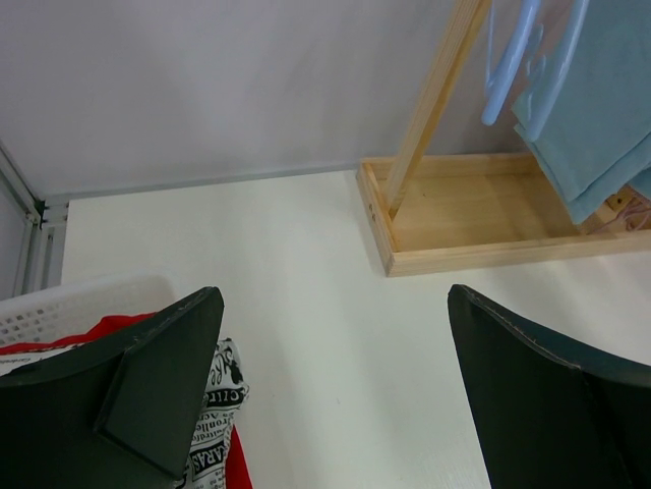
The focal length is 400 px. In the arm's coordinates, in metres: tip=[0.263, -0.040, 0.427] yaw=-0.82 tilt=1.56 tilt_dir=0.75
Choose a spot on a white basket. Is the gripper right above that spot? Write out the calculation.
White basket: pixel (81, 306)
Going straight down, the gripper lands at: (293, 481)
Error right in the picture: about -0.261 m
Error up in the picture: about 0.154 m
Picture right, in the arm's axes = (cos(yaw), sin(yaw)) = (cos(-0.82), sin(-0.82)) = (0.682, -0.731)
Picture up, in the arm's axes = (-sin(yaw), cos(yaw)) = (0.731, 0.682)
Move = error right * picture right + error up * picture up = -0.261 * (0.682, -0.731) + 0.154 * (0.731, 0.682) = (-0.065, 0.296) m
Goal = tip + move = (0.263, -0.040) + (-0.065, 0.296) = (0.198, 0.256) m
Distance to move = sqrt((-0.065)^2 + 0.296^2) = 0.303 m
Lined up (within 0.02 m)? 0.303 >= 0.02, so no
